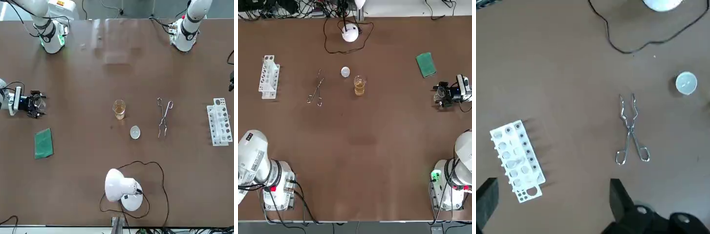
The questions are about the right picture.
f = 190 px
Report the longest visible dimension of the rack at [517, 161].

0.223 metres

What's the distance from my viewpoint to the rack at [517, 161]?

0.530 metres

